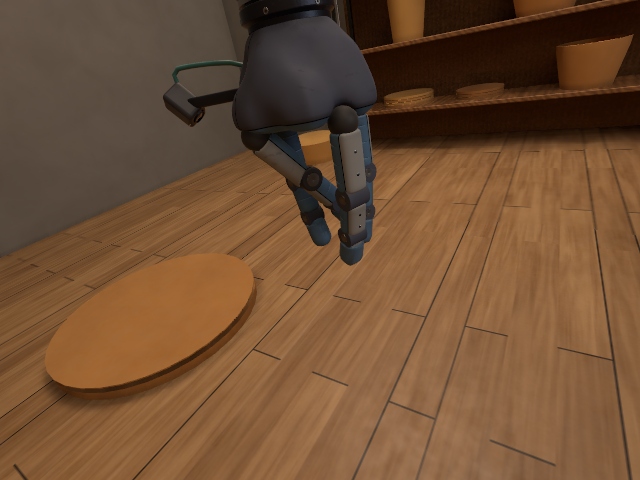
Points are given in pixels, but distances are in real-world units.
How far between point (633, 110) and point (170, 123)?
4068 millimetres

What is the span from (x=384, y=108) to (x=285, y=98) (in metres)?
3.171

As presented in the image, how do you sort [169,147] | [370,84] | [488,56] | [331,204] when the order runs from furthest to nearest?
[169,147] > [488,56] > [331,204] > [370,84]

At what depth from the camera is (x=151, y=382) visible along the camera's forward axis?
1.143m

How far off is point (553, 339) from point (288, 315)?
35.62 inches

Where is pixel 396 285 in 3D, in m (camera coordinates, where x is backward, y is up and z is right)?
(-1.411, -0.190, 0.319)

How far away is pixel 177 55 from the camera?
3560 millimetres

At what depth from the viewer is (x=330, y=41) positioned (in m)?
0.197

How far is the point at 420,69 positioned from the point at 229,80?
2323 millimetres

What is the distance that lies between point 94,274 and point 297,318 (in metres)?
1.427

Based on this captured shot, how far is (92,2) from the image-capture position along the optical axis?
9.407ft

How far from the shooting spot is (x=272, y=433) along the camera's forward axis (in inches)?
36.78

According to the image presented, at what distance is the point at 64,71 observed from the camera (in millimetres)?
2757

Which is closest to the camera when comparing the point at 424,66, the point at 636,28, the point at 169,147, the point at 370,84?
the point at 370,84

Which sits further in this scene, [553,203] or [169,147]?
[169,147]

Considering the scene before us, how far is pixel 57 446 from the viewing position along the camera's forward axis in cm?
102.0

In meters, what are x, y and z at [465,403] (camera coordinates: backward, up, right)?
(-0.911, -0.440, 0.392)

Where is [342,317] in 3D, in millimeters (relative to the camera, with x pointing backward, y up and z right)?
(-1297, -297, 86)

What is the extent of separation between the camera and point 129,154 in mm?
3262

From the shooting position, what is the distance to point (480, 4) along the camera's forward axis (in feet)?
8.807

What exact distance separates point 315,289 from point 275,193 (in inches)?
55.95

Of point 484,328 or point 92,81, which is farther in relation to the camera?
point 92,81

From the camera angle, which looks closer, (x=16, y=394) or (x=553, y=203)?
(x=16, y=394)
